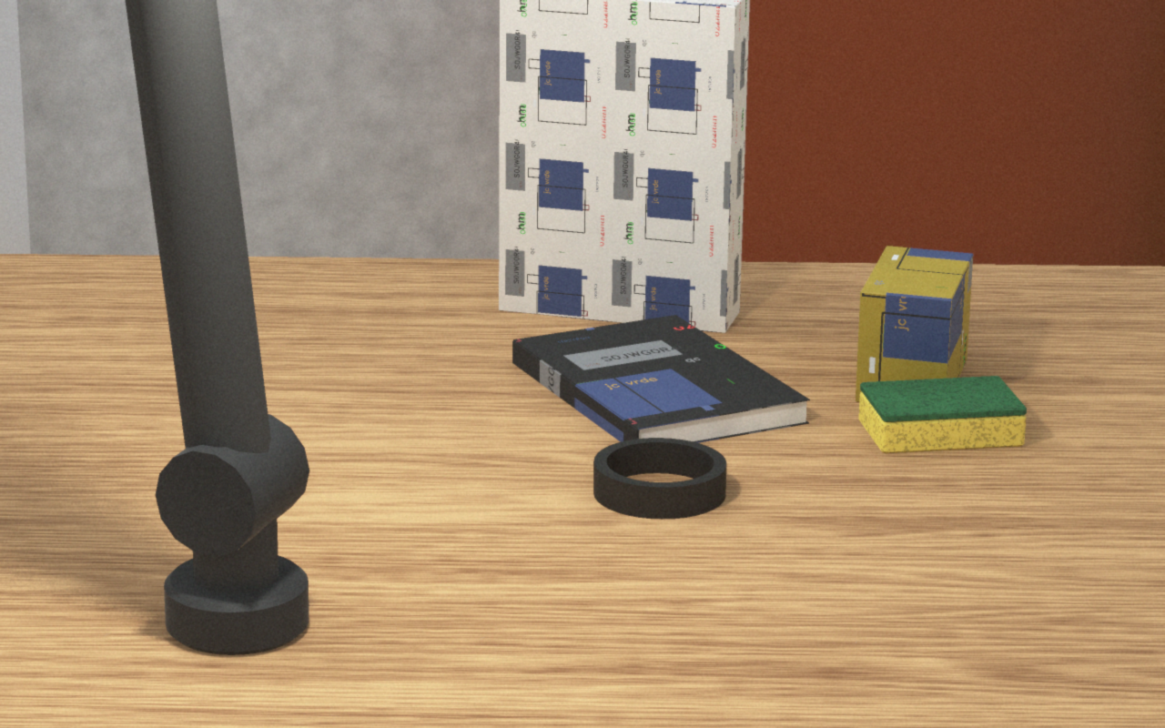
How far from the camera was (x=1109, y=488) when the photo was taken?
213.1 cm

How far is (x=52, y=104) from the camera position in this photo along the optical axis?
15.807ft

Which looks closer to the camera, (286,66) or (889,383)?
(889,383)

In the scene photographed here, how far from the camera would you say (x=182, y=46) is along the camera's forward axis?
1.750 m

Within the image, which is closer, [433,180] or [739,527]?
[739,527]

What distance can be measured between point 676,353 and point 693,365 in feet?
0.097

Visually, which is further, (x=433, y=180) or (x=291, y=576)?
(x=433, y=180)

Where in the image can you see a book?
(659,381)

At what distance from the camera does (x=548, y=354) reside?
2.323m

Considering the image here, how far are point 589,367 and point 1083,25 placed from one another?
2.203m

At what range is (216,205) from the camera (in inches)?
70.20

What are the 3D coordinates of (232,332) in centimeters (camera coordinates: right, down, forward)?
(-21.2, -1.9, 180.7)

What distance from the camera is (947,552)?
2018 millimetres

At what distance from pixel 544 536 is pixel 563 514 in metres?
0.041

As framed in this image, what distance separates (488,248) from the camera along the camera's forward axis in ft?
16.573

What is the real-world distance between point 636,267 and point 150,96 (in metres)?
0.739

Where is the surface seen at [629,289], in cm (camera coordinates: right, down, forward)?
(3.8, -6.1, 244.3)

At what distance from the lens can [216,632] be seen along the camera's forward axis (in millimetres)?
1846
